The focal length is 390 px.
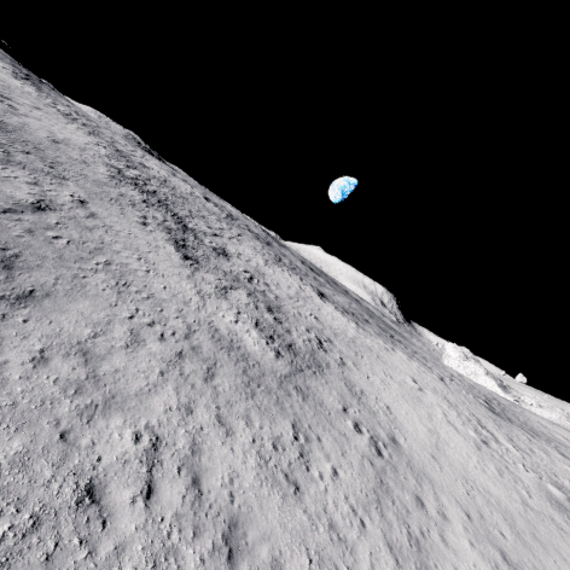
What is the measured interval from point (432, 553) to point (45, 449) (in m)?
10.4

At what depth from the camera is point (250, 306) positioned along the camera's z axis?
22.0m

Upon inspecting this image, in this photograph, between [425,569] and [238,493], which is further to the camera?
[425,569]

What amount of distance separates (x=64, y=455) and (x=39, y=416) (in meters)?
1.06

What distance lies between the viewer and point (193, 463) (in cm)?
963

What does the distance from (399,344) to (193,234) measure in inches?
933

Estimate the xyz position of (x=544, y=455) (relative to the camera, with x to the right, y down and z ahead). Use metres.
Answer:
(17.06, 11.16, 25.12)

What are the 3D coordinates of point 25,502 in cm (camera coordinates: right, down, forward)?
(-423, 356, 699)

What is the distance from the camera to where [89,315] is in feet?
40.7

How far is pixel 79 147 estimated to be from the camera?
3314 cm

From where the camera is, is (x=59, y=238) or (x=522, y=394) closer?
(x=59, y=238)

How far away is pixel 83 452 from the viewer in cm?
834

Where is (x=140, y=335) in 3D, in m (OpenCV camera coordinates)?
(-4.62, 1.58, 13.06)

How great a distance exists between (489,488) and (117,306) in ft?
55.5

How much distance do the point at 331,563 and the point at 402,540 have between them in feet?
9.91

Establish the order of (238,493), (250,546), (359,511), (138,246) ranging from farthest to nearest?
(138,246)
(359,511)
(238,493)
(250,546)

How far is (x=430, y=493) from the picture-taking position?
14.1 m

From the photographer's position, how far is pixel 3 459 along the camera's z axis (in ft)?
24.2

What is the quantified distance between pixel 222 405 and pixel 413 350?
114 ft

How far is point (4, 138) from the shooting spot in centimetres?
2240

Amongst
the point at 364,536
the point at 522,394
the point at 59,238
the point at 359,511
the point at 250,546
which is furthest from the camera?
the point at 522,394

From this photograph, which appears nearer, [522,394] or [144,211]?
[144,211]

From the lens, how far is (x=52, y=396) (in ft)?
29.7
